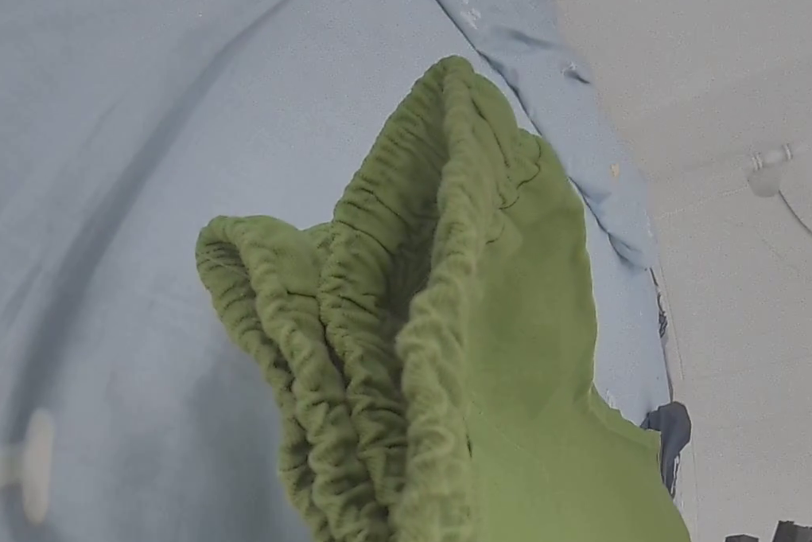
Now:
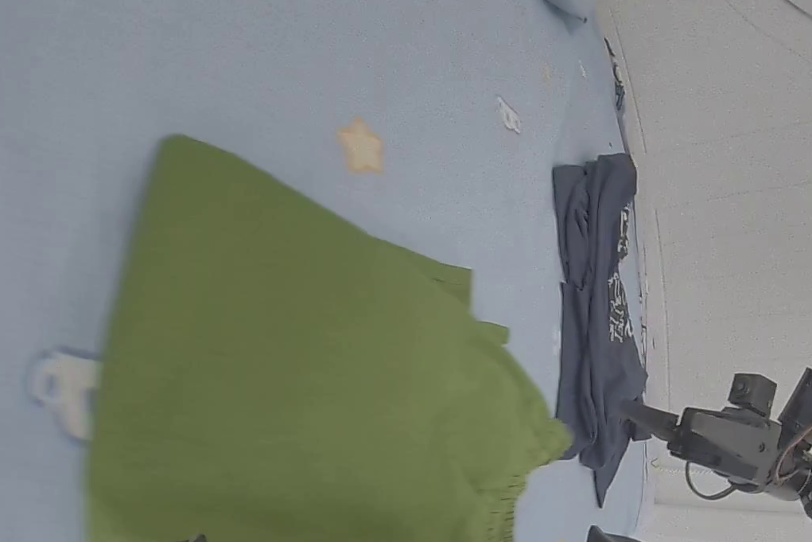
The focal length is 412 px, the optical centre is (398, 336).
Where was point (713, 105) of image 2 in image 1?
[744, 336]
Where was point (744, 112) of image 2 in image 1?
[770, 343]
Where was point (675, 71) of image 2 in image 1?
[710, 301]
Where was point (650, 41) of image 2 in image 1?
[688, 270]
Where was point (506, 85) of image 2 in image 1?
[609, 371]
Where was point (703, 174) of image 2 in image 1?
[733, 401]
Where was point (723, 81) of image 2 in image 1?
[752, 313]
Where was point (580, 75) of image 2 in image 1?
[639, 321]
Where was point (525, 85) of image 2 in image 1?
[617, 362]
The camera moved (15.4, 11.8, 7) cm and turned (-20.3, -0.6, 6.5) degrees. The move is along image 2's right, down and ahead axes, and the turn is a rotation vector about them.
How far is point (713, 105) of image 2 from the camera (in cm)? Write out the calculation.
Same point in image 1: (744, 336)
Lens distortion: too large to triangulate
Depth by eye ≈ 68.4 cm
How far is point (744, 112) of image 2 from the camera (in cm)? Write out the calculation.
Same point in image 1: (770, 343)
Lens distortion: too large to triangulate
Depth by eye ≈ 63.7 cm
